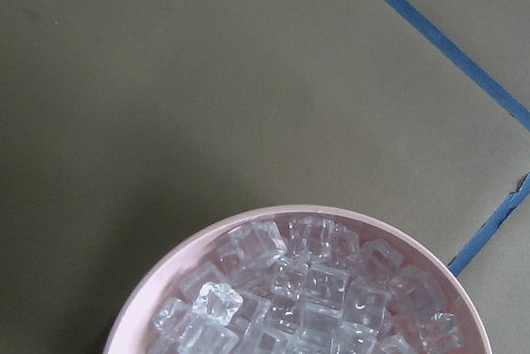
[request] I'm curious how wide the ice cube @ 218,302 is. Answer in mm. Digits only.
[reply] 24
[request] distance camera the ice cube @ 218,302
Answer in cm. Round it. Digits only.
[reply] 28
